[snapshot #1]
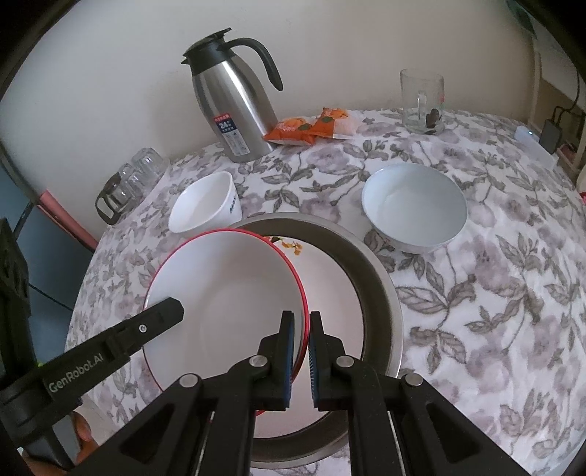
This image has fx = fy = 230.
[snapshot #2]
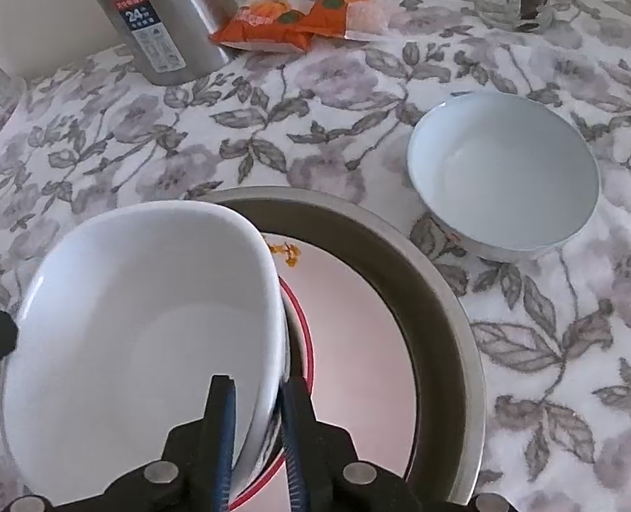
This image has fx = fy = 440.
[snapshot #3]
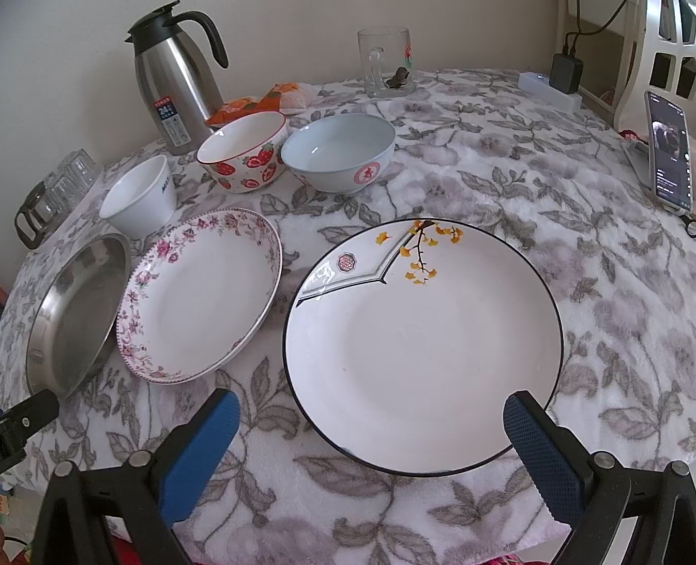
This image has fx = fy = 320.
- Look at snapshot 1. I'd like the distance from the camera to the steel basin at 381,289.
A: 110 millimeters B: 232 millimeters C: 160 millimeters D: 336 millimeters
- C
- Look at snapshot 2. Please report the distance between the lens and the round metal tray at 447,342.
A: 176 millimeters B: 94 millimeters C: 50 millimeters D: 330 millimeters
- A
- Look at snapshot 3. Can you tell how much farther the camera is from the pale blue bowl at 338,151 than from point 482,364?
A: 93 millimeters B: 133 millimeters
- B
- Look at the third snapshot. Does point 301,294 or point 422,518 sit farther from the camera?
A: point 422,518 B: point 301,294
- B
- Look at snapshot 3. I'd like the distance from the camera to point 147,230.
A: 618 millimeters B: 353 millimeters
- B
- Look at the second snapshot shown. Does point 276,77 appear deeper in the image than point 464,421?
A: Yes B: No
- A
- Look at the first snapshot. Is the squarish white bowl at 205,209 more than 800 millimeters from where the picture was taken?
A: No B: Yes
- A
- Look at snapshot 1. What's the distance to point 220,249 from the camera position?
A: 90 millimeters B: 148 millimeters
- B
